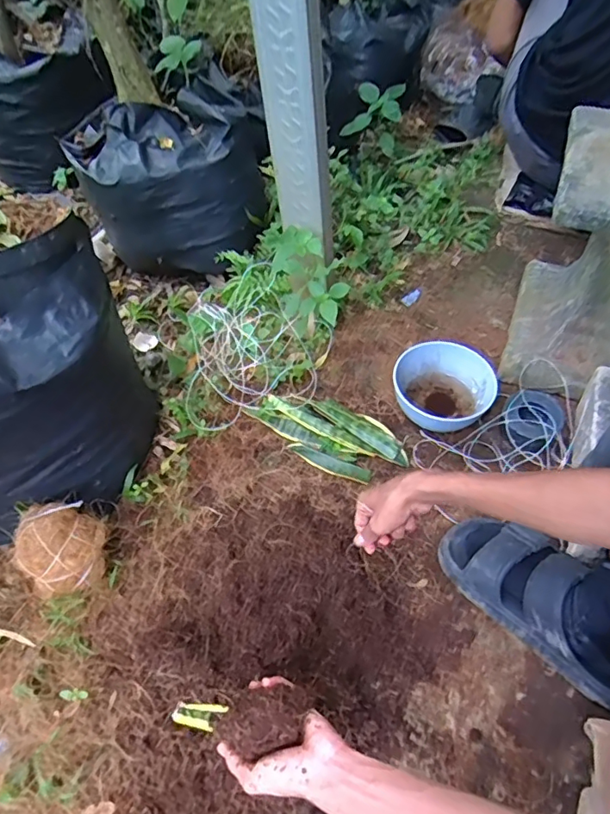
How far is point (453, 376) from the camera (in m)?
0.745
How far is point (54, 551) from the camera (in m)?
0.589
